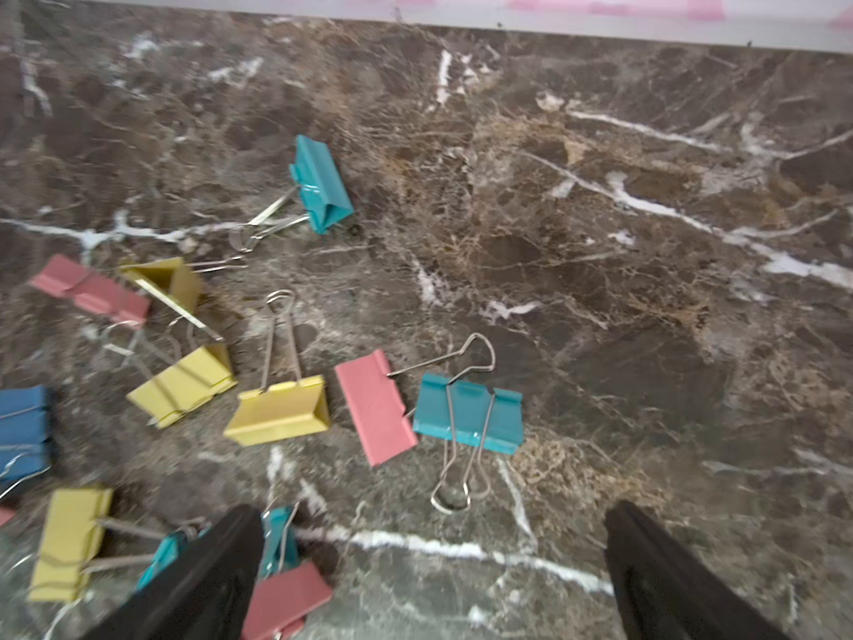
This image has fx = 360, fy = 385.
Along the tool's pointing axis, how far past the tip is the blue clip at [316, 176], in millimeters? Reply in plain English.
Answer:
Only counting the approach direction, the blue clip at [316, 176] is forward of the fingertip plane by 161 millimeters.
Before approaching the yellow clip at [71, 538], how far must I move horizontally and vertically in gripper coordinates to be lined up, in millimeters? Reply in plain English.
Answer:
The alignment correction needed for the yellow clip at [71, 538] in gripper coordinates is 193 millimeters left and 95 millimeters down.
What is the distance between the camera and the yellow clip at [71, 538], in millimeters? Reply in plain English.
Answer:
Looking through the camera, the yellow clip at [71, 538] is about 192 millimeters away.
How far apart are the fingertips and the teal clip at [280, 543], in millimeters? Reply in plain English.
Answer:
The Euclidean distance from the gripper fingertips to the teal clip at [280, 543] is 123 millimeters.
